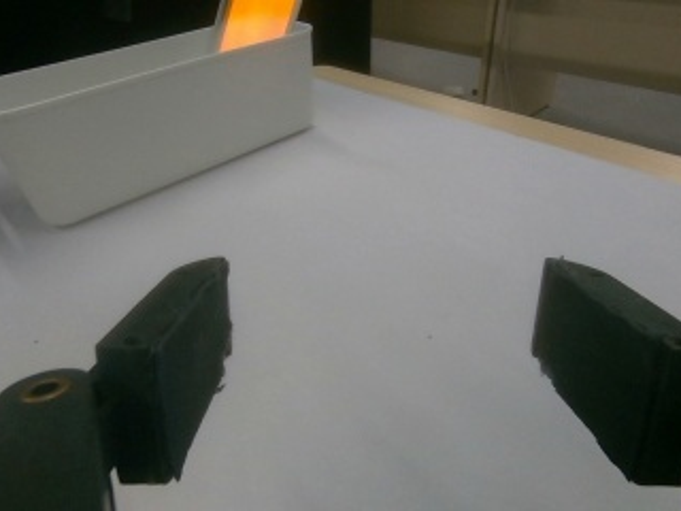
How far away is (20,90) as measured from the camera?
1.180 feet

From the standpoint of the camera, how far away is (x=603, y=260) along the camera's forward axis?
11.33 inches

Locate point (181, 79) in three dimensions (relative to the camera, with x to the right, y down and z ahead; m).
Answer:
(-0.121, -0.134, 0.352)

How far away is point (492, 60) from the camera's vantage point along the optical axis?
1560mm

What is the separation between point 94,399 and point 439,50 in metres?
1.768

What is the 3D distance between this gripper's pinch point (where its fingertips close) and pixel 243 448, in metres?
0.133

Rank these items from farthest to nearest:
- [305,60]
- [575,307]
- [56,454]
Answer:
[305,60] > [575,307] > [56,454]

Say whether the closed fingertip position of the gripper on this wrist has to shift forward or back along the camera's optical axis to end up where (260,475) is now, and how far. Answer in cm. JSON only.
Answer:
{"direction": "forward", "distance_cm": 8.3}

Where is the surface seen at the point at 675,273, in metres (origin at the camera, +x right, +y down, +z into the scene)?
(0.201, 0.011, 0.275)

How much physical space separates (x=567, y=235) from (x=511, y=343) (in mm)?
111

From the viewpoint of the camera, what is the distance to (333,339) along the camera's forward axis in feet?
0.823

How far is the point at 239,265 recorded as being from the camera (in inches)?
11.97

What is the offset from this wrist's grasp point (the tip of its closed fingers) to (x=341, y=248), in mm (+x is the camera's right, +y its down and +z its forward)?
(-8, -11, 200)

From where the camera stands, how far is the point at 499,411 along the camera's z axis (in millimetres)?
212

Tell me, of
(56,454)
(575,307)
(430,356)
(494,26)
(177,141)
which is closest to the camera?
(56,454)

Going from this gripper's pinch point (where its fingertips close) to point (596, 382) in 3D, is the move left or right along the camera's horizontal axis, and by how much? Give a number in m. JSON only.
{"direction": "right", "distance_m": 0.036}

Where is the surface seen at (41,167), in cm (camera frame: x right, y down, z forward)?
(-20.6, -6.1, 31.7)

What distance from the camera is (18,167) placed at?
31.2cm

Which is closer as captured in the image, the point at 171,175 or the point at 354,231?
the point at 354,231

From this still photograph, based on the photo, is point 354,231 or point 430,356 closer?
point 430,356

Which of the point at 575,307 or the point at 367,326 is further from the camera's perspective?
the point at 367,326

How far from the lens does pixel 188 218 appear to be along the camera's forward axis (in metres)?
0.350

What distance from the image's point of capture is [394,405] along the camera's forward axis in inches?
8.56

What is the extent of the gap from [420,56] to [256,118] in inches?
61.54

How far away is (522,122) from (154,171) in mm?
393

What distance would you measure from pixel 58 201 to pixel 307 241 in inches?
7.26

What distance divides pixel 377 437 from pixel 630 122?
2295 millimetres
